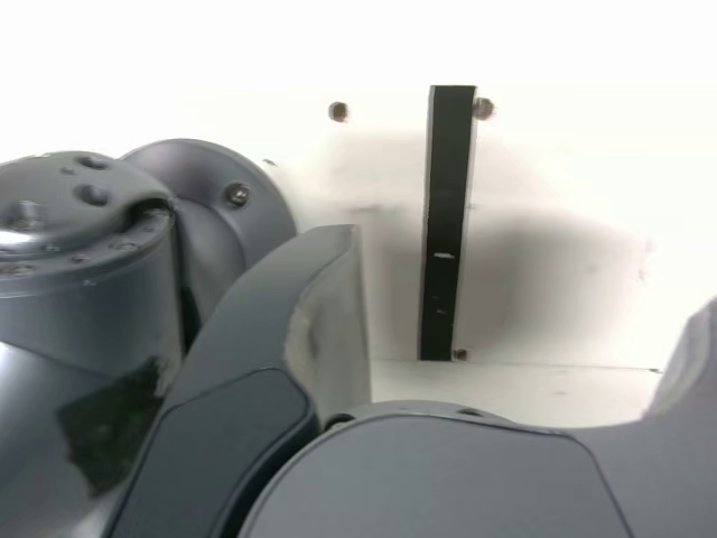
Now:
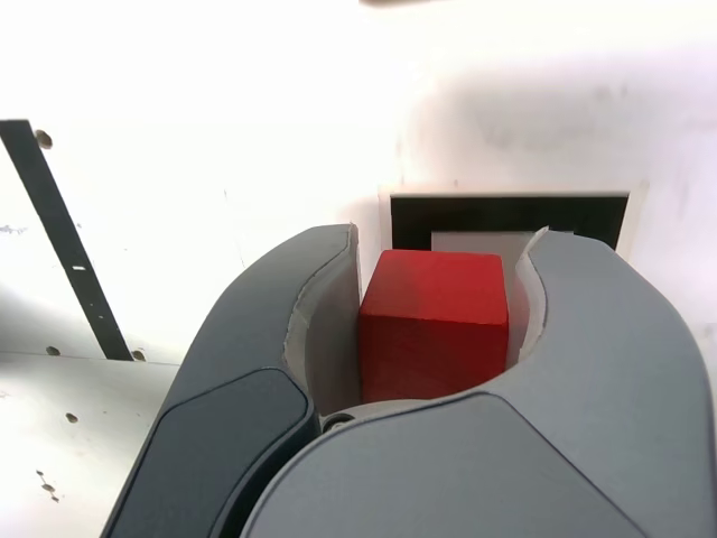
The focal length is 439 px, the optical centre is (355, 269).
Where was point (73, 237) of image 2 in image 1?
[456, 220]
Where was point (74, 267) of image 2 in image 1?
[437, 254]
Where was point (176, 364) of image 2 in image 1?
[503, 364]
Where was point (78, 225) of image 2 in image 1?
[470, 207]
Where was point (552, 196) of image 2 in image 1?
out of view
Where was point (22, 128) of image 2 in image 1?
[464, 95]
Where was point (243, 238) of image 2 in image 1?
[665, 225]
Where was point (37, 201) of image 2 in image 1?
[434, 178]
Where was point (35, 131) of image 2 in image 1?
[476, 99]
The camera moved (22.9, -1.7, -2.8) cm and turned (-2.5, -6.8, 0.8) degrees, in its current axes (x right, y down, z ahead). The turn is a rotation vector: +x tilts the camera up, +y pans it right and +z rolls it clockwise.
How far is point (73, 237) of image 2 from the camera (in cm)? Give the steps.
In image 1: (456, 220)
Lens distortion: small
Corrected for the turn = (456, 220) rotated by (2.5, 6.8, -0.8) degrees = (513, 197)
Shift in x = 513 - 73 = 440 px
Pixels from centre = 513 - 355 = 158 px
Depth = (focal length * move right - pixels from centre * move ahead) / shift = (439 * 22.9 - 158 * (-2.8)) / 440 = (10053.1 - (-442.4)) / 440 = 10495.5 / 440 = 23.9 cm
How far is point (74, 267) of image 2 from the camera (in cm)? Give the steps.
In image 1: (437, 254)
Lens distortion: small
Corrected for the turn = (437, 254) rotated by (2.5, 6.8, -0.8) degrees = (492, 232)
Shift in x = 492 - 74 = 418 px
Pixels from centre = 492 - 355 = 137 px
Depth = (focal length * move right - pixels from centre * move ahead) / shift = (439 * 22.9 - 137 * (-2.8)) / 418 = (10053.1 - (-383.6)) / 418 = 10436.7 / 418 = 25.0 cm
